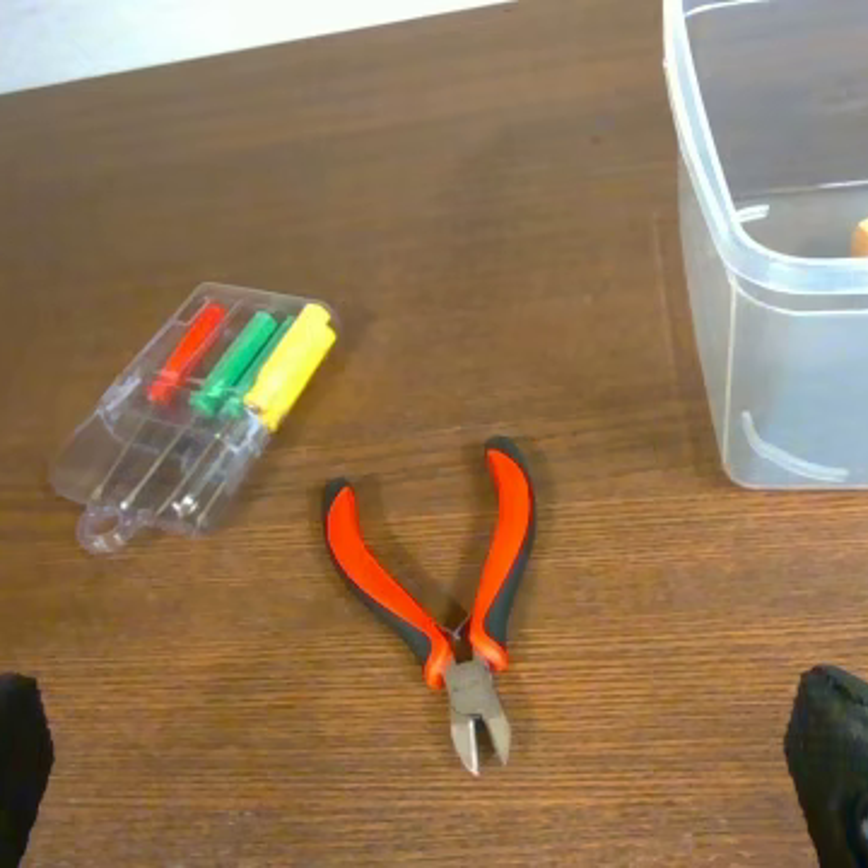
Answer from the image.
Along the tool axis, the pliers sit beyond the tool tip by 10 centimetres.
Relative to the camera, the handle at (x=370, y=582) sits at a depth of 24 centimetres.
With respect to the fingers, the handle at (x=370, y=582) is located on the left.
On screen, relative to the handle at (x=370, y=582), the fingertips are lower.
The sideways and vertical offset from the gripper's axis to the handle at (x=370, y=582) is 2 centimetres to the left and 7 centimetres down.
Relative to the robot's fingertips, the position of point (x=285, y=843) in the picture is lower.
